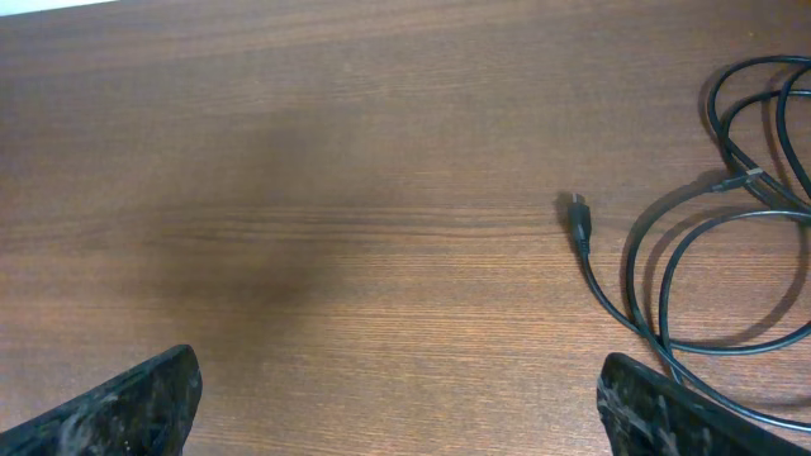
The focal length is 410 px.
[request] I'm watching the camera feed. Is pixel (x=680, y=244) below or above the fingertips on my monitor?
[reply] Above.
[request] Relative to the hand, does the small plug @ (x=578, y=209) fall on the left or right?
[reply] Right.
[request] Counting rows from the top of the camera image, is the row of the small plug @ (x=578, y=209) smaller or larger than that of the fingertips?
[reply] Smaller.
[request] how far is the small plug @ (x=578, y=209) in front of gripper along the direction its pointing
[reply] Roughly 247 mm.
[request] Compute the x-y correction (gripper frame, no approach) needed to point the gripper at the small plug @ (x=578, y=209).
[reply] 146 mm right; 59 mm down.
